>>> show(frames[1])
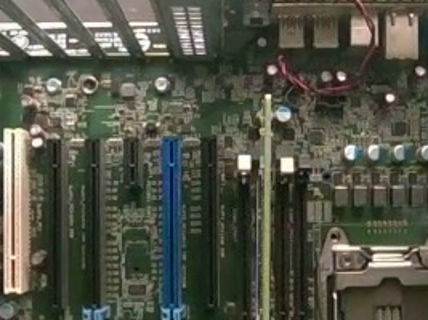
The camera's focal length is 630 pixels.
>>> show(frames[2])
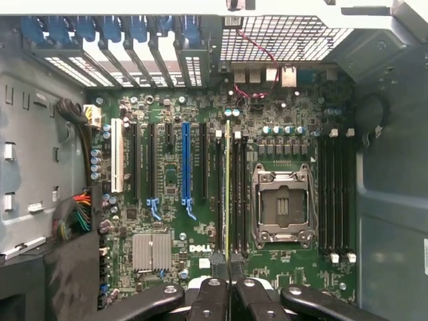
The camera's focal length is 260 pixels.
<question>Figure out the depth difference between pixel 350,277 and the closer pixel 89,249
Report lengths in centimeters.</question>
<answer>5.2</answer>
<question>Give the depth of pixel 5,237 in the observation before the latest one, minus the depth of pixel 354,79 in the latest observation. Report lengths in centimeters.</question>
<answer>5.2</answer>
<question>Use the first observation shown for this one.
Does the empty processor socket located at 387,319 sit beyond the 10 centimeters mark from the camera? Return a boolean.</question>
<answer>true</answer>
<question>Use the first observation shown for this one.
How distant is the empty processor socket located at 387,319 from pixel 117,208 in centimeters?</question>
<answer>15.7</answer>
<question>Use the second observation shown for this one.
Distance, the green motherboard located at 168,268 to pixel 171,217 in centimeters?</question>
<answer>6.0</answer>
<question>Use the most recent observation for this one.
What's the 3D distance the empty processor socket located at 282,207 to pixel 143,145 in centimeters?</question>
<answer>18.4</answer>
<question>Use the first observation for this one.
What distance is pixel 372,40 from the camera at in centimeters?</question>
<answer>31.1</answer>
